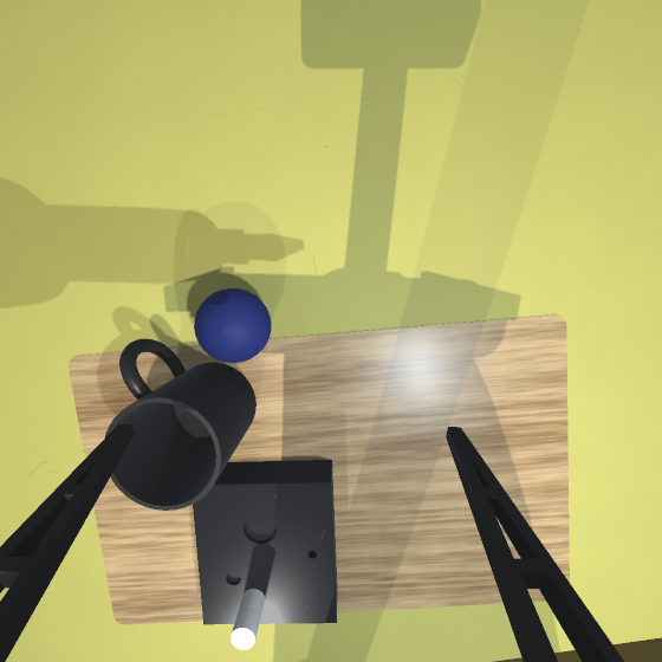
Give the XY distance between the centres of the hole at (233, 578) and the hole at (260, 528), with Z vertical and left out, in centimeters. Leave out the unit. 5
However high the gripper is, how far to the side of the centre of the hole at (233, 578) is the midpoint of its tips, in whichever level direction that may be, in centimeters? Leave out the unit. 20
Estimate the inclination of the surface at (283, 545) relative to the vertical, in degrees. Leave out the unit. 90
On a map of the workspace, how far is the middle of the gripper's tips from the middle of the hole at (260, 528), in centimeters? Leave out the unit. 15
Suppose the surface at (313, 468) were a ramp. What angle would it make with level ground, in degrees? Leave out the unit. 90
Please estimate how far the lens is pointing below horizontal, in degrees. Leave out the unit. 82
